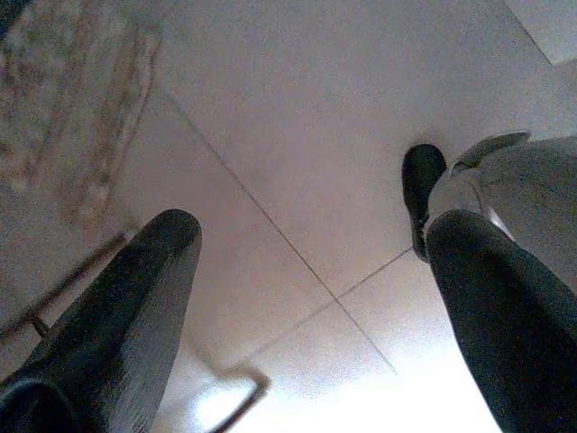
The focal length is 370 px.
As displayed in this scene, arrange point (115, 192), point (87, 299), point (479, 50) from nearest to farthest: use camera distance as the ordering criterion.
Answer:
point (87, 299), point (479, 50), point (115, 192)

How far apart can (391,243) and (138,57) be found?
1.673 feet

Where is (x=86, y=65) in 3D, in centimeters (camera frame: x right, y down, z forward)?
(-34.0, -24.8, 60.4)

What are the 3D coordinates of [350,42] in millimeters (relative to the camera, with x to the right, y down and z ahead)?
(88, -260, 551)

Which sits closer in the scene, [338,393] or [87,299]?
[87,299]

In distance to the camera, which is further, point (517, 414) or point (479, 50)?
point (479, 50)

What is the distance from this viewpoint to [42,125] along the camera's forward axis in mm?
636

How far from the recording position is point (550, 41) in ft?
1.677

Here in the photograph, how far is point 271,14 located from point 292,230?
339 millimetres

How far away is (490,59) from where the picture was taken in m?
0.533

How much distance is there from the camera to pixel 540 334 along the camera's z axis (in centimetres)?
6.0

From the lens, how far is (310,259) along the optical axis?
2.056 feet

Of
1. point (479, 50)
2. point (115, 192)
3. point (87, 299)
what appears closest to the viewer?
point (87, 299)

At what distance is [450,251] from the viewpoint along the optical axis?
0.298 feet

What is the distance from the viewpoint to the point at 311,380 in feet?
2.203

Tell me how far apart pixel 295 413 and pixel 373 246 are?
0.357m

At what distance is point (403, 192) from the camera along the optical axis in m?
0.585

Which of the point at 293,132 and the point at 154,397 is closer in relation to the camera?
the point at 154,397

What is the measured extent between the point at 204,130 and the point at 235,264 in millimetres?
236

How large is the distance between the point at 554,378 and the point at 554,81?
618 mm

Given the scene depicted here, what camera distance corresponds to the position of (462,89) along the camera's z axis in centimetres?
54.6

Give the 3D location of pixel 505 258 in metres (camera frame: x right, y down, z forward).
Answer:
(0.043, 0.009, 0.073)

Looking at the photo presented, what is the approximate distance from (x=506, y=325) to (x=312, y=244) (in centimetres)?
55.4
